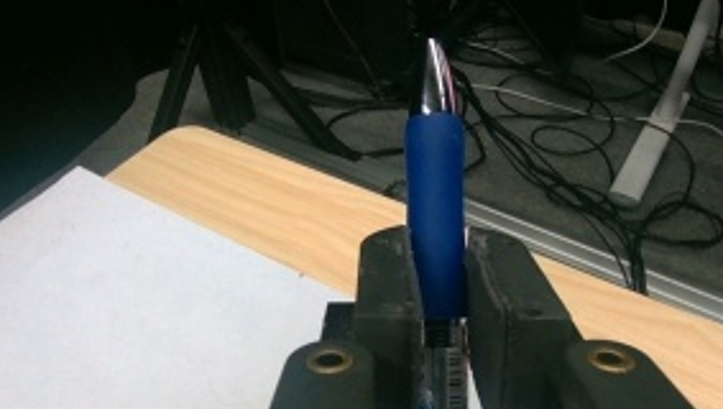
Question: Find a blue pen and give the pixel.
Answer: x=433, y=192

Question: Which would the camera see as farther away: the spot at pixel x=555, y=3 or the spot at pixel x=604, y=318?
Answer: the spot at pixel x=555, y=3

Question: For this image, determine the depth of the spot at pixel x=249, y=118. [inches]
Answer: around 60.2 in

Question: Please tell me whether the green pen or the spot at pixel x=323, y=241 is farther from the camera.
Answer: I can't tell, because I don't see any green pen.

